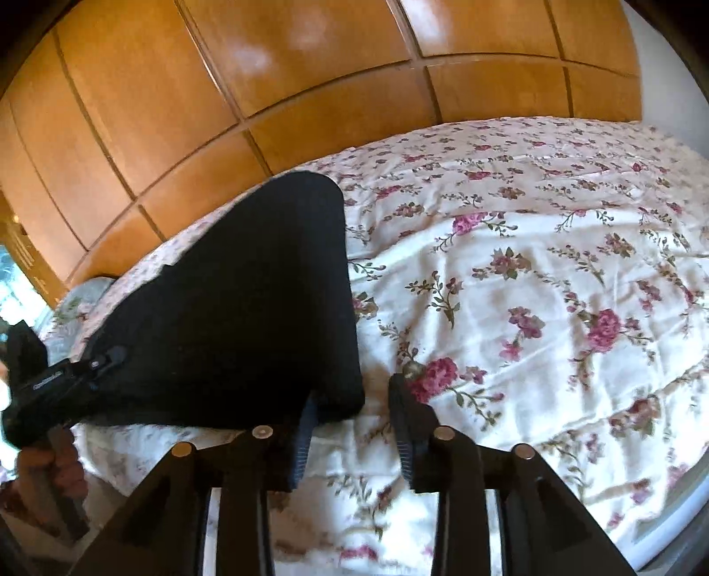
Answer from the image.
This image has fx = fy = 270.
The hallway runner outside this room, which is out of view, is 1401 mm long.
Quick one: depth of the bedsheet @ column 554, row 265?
approximately 13.3 cm
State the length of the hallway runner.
1401 mm
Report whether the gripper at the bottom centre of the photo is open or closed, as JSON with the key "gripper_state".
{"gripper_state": "open"}
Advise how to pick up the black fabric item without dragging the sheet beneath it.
Pinch only its top layers and lift gently.
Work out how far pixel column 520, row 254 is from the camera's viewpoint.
approximately 14.8 cm
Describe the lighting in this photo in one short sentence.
Bright daylight comes from the left edge, while the black fabric shows very little detail.
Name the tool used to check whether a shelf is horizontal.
A spirit level
